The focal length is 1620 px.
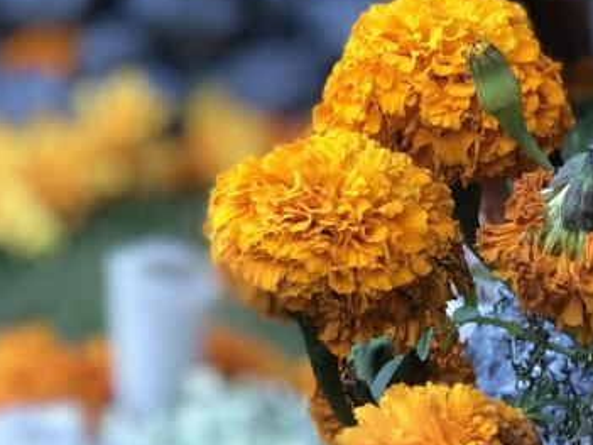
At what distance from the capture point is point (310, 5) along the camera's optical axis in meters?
4.64

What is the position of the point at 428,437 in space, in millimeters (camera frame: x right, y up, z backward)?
(59, -96, -722)

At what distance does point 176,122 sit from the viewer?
14.9 feet

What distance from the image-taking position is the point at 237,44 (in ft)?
15.3

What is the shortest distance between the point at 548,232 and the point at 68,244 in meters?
3.37

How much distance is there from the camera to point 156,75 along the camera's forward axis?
4.62 metres

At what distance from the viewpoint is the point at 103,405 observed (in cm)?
298

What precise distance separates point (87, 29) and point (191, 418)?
2.24 m

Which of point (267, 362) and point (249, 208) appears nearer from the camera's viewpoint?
point (249, 208)

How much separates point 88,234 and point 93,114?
395 mm

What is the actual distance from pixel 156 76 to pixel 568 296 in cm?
392

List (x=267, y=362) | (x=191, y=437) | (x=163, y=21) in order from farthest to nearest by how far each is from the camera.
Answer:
(x=163, y=21) > (x=267, y=362) > (x=191, y=437)

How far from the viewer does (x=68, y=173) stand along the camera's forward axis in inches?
166

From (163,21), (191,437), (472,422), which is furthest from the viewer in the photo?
(163,21)

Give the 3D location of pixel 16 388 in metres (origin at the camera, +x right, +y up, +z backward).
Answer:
(-0.49, -0.29, -2.88)

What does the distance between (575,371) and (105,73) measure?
367 centimetres

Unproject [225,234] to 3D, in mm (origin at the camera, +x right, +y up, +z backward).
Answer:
(-34, -6, -786)

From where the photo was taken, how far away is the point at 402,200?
2.55 ft

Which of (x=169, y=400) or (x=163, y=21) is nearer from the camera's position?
(x=169, y=400)

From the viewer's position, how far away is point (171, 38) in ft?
15.2

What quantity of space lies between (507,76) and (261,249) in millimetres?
151

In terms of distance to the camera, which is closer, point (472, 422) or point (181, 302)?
point (472, 422)

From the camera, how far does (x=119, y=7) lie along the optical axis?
470 cm
